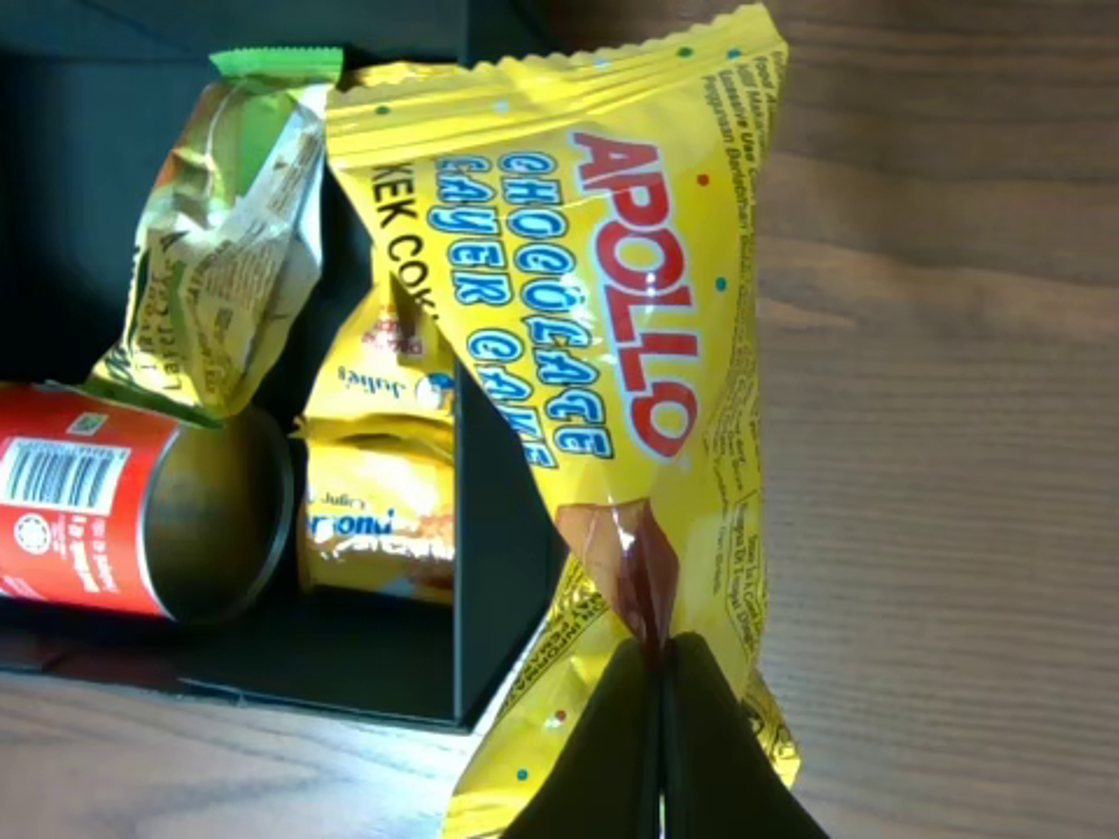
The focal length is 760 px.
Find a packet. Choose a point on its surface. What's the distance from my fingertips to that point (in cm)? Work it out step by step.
Where the fingertips would meet: at (649, 693), depth ≈ 9.5 cm
Packet: at (224, 278), depth ≈ 21.0 cm
Ahead = object depth - fingertip depth = 21.0 - 9.5 = 11.5 cm
Right of the fingertips ≈ -11.9 cm
Down from the fingertips ≈ -7.3 cm
Distance = √(ahead² + right² + down²) = √(11.5² + (-11.9)² + (-7.3)²) = 18.1 cm
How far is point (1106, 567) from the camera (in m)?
0.237
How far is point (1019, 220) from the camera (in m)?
0.226
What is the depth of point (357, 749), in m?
0.279
